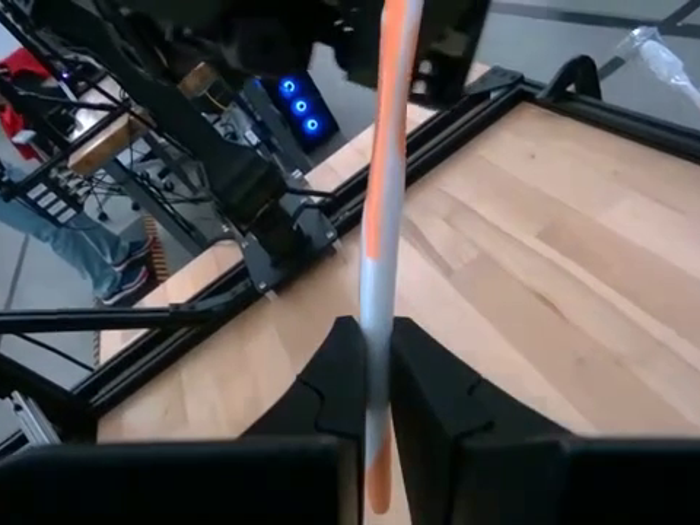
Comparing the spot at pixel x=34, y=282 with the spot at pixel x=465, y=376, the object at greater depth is the spot at pixel x=34, y=282.
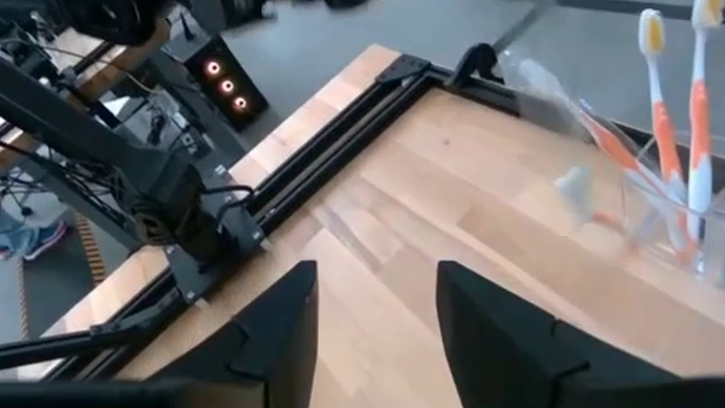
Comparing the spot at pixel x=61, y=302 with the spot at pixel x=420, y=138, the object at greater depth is the spot at pixel x=61, y=302.
